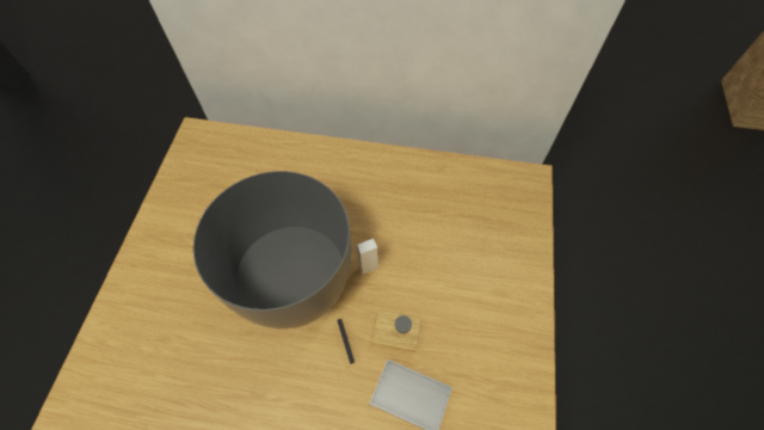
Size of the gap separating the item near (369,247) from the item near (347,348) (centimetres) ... 9.7
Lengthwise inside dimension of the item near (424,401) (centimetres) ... 11.5
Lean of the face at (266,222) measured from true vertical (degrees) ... 13
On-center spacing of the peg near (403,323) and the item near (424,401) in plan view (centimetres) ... 12.0
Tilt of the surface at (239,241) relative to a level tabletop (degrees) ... 77
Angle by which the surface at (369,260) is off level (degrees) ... 90
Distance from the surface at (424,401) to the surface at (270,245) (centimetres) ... 41.8
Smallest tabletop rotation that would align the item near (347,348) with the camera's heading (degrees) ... 19
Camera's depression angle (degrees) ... 61
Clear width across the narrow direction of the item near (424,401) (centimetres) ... 7.4
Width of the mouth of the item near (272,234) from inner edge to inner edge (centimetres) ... 24.9
